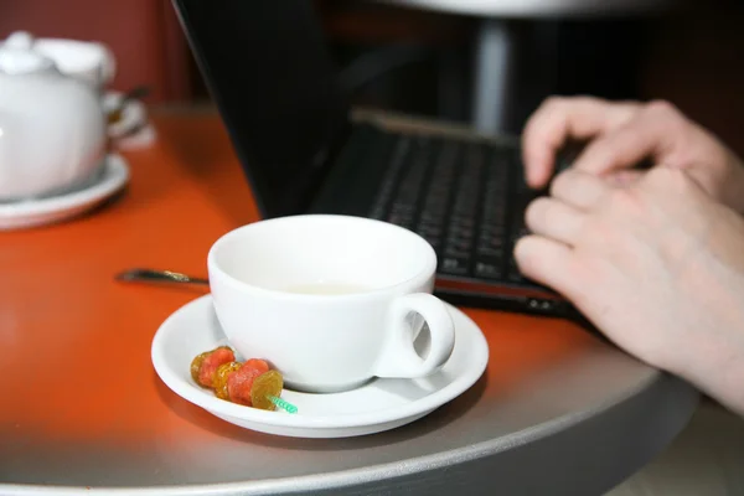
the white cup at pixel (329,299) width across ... 11.8 cm.
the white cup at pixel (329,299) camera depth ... 58.2 cm.
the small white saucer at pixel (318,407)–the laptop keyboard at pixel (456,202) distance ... 24.9 cm.
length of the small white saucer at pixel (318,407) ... 14.9 cm.
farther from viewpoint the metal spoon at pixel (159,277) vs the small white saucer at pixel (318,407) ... The metal spoon.
